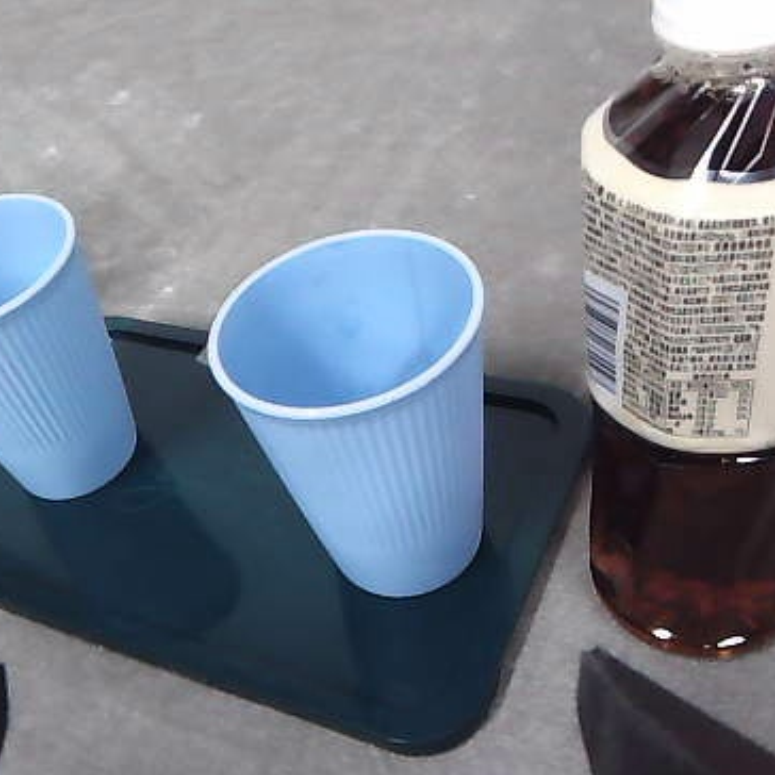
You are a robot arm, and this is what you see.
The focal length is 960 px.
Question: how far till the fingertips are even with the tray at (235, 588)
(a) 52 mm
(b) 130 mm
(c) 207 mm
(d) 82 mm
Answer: (c)

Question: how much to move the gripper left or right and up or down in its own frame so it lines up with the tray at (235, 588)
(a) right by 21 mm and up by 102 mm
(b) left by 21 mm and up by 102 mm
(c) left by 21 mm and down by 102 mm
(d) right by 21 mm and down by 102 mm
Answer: (c)

